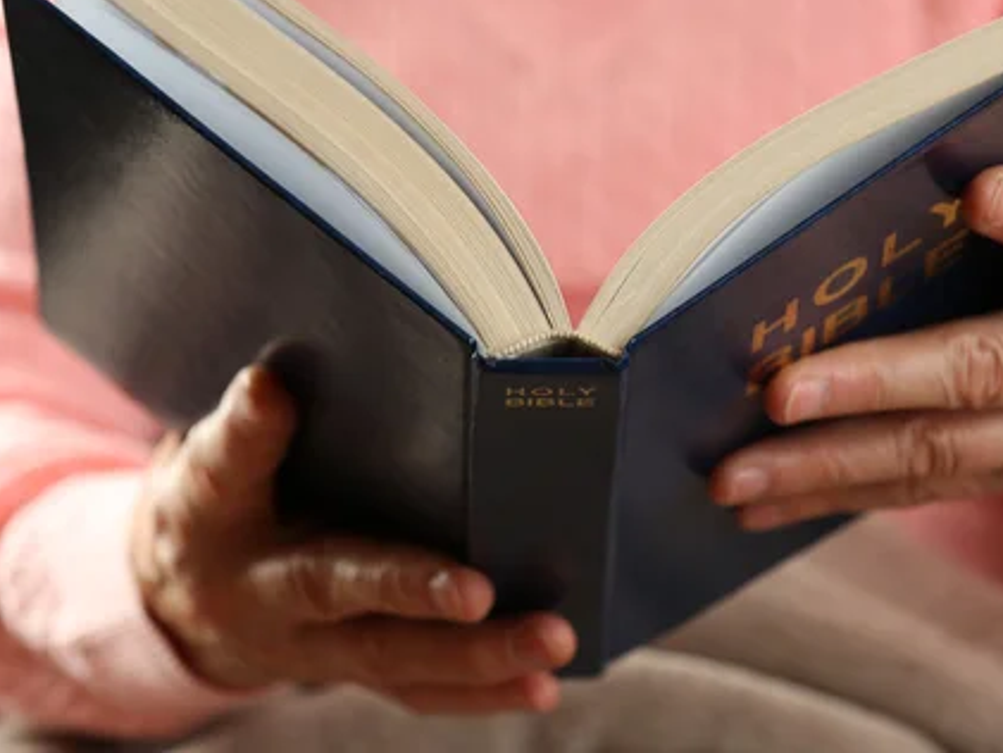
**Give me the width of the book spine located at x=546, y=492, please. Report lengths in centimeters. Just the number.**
3.4

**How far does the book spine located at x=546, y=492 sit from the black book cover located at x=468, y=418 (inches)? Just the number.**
1.4

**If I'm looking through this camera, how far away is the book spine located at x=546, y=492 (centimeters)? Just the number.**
57.9

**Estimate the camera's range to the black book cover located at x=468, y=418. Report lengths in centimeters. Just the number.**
55.5

